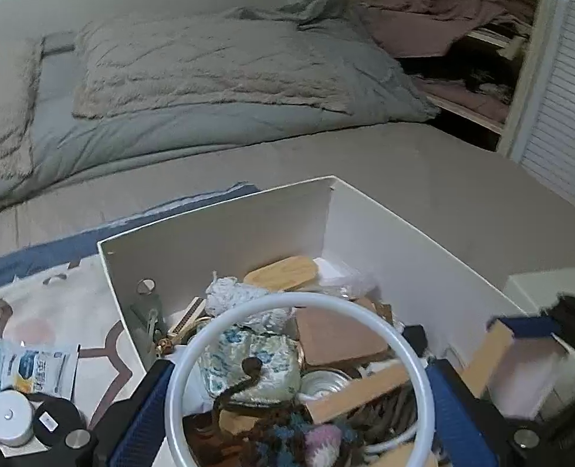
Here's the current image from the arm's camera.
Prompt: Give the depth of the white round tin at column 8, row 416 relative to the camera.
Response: 21.5 centimetres

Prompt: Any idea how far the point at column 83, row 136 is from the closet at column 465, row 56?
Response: 120.9 centimetres

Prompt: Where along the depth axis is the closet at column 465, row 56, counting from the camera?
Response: 106.7 centimetres

